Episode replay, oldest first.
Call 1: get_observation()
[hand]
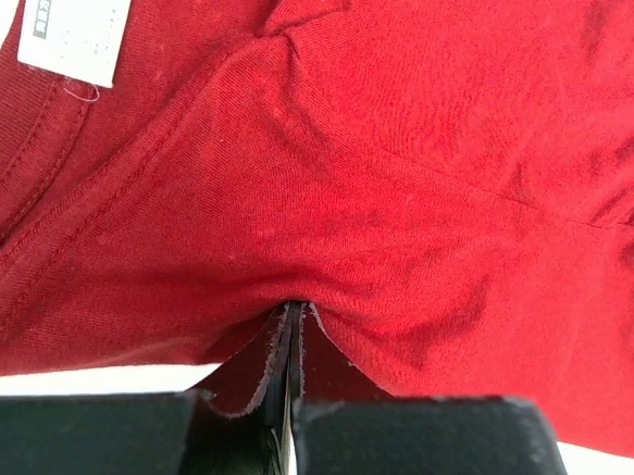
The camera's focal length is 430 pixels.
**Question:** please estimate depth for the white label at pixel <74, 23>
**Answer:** ~103 millimeters

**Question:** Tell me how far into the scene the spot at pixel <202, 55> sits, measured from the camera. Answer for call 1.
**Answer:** ~117 millimeters

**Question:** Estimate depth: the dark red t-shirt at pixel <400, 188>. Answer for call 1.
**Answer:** ~149 millimeters

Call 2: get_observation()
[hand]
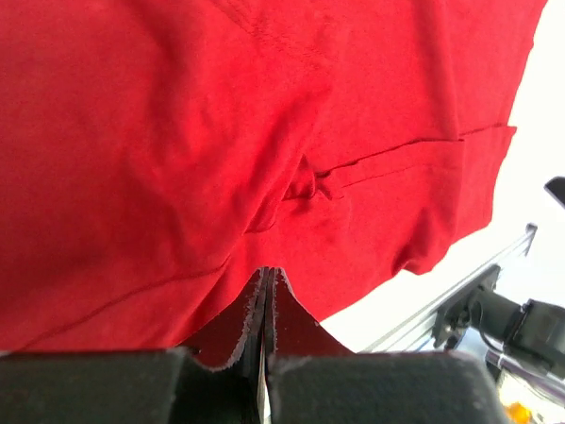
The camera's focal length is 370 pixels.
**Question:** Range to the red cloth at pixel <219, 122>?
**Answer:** ~172 millimeters

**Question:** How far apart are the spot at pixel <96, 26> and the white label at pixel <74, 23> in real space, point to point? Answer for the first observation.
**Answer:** ~5 millimeters

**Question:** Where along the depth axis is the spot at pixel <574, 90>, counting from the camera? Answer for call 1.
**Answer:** ~162 millimeters

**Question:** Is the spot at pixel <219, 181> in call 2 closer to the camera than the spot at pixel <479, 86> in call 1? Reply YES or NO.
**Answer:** NO

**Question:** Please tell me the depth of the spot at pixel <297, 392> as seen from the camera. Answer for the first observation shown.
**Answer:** ~77 millimeters

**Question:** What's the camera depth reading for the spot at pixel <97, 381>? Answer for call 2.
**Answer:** ~32 millimeters

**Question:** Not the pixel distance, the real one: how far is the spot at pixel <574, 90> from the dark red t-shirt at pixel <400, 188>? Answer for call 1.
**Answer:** ~82 millimeters

